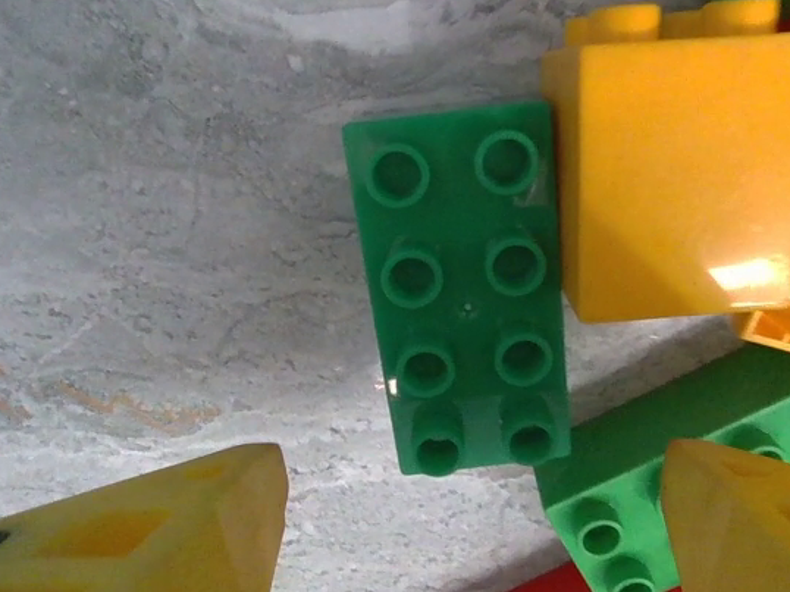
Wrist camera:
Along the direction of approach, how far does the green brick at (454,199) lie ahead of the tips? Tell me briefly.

Approximately 0.6 in.

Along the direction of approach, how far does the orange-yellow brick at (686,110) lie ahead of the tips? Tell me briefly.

Approximately 0.3 in.

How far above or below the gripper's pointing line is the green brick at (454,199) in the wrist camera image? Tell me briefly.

Offset is 1.6 in up.

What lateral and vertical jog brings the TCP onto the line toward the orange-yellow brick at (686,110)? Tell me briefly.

About 1.1 in right and 2.2 in up.

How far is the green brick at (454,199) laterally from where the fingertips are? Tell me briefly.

Maybe 0.1 in left.

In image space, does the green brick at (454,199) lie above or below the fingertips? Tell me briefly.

In the photo, the green brick at (454,199) is above the fingertips.

